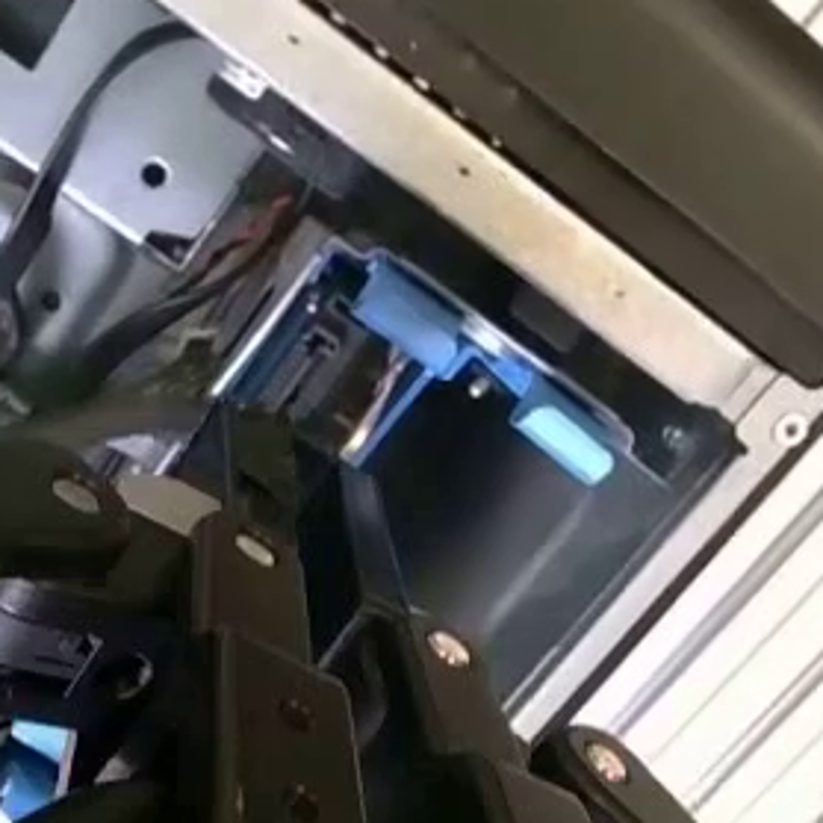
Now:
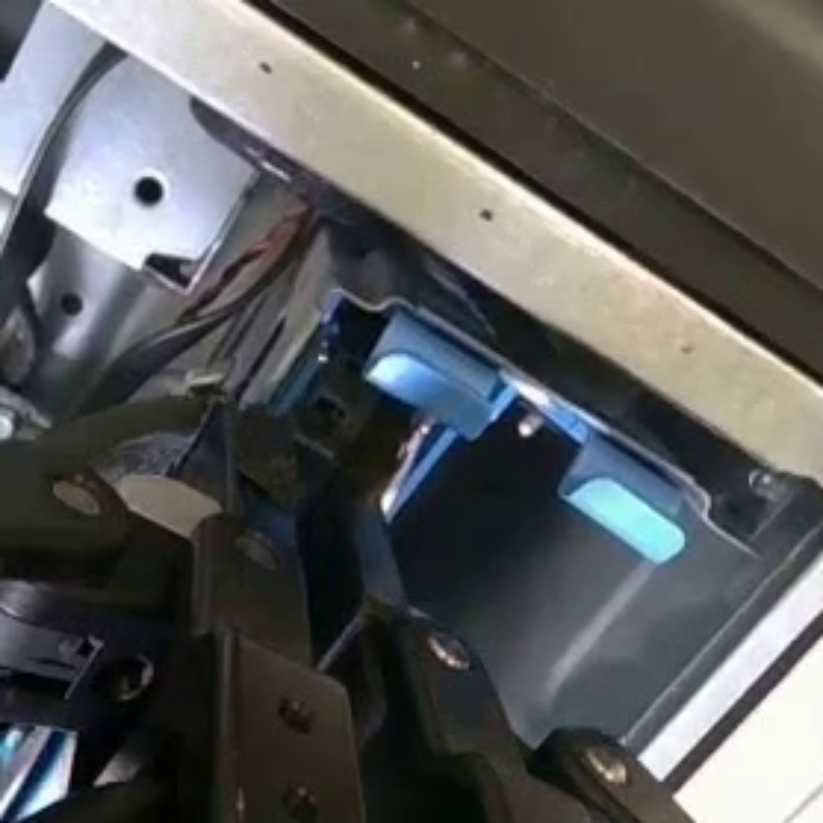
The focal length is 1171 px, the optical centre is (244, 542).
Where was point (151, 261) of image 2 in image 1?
[150, 238]
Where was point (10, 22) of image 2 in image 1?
[42, 18]
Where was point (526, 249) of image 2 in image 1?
[493, 203]
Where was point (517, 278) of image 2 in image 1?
[486, 226]
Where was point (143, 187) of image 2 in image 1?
[148, 172]
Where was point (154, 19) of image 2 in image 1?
out of view
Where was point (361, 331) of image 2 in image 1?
[349, 279]
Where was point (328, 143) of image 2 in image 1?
[340, 104]
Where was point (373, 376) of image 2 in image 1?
[359, 313]
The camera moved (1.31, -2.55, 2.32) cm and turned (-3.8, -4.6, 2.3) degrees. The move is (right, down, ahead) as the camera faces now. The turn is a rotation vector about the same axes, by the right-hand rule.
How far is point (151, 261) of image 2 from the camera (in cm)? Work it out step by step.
Match in image 1: (150, 238)
Lens distortion: small
Without the rotation = (150, 238) rotated by (3.8, 4.6, -2.3) degrees = (229, 157)
Disparity in y = 157 - 261 = -104 px
Pixels from centre = 157 - 542 = -385 px
Depth = (focal length * move down - pixels from centre * move ahead) / disparity = (1171 * (-2.55) - (-385) * 2.32) / (-104) = (-2986.05 - (-893.2)) / (-104) = -2092.85 / (-104) = 20.1 cm
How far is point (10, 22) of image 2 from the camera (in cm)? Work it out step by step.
Match in image 1: (42, 18)
Lens distortion: small
Without the rotation = (42, 18) rotated by (3.8, 4.6, -2.3) degrees = (110, -65)
Disparity in x = 110 - 10 = 100 px
Pixels from centre = 110 - 244 = -134 px
Depth = (focal length * move right - pixels from centre * move ahead) / disparity = (1171 * 1.31 - (-134) * 2.32) / 100 = (1534.01 - (-310.88)) / 100 = 1844.89 / 100 = 18.4 cm
